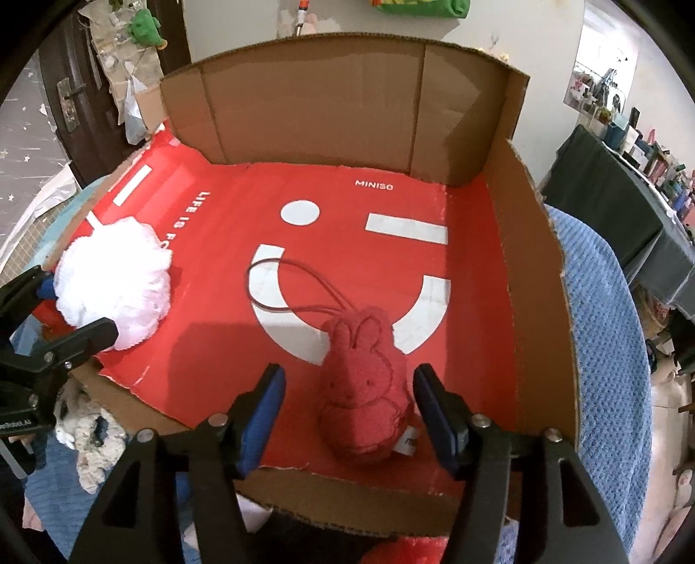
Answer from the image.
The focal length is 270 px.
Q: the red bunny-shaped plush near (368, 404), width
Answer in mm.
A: 38 mm
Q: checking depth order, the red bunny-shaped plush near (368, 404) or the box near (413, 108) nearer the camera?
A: It's the red bunny-shaped plush.
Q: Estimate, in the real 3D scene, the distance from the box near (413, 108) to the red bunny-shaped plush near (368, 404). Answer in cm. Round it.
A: ~22 cm
